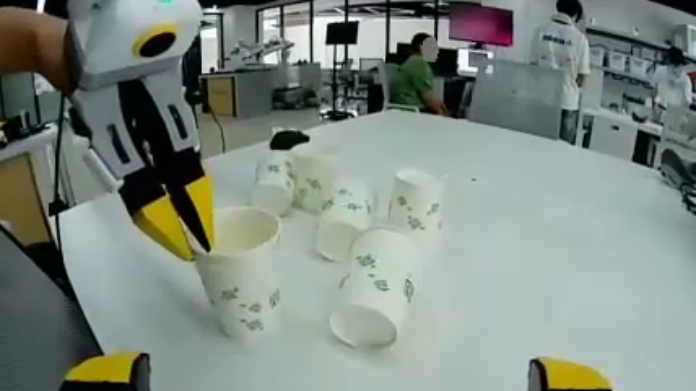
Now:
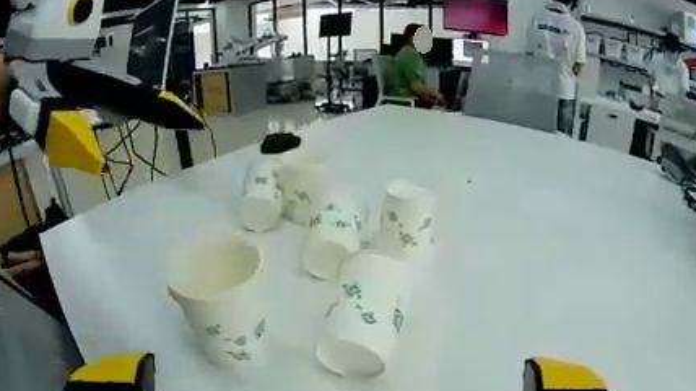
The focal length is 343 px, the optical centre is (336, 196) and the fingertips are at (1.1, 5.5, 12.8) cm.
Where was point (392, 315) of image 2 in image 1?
[404, 286]
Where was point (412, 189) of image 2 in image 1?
[420, 176]
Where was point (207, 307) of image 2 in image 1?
[226, 265]
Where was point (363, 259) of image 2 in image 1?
[374, 235]
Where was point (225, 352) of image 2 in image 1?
[239, 320]
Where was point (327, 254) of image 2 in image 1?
[339, 235]
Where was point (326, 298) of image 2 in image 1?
[338, 274]
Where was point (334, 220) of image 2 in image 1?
[345, 203]
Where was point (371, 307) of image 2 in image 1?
[384, 276]
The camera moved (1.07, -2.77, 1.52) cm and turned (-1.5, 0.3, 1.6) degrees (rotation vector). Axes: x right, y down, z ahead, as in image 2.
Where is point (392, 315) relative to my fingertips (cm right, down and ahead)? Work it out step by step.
Same point in image 1: (404, 286)
Lens distortion: too large to triangulate
Estimated depth ≈ 24.1 cm
Right of the camera ≈ 4.1 cm
Down from the camera ≈ 8.8 cm
From the fingertips = (right, down, depth) - fingertips = (4.1, 8.8, 24.1) - (1.1, 5.5, 12.8) = (3.0, 3.3, 11.3) cm
If I closed now, would that point be between the fingertips? no
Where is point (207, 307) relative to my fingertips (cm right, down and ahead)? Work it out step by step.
Same point in image 1: (226, 265)
Lens distortion: too large to triangulate
Estimated depth ≈ 20.5 cm
Right of the camera ≈ -8.5 cm
Down from the camera ≈ 7.3 cm
From the fingertips = (right, down, depth) - fingertips = (-8.5, 7.3, 20.5) - (1.1, 5.5, 12.8) = (-9.6, 1.8, 7.7) cm
If I closed now, would that point be between the fingertips? no
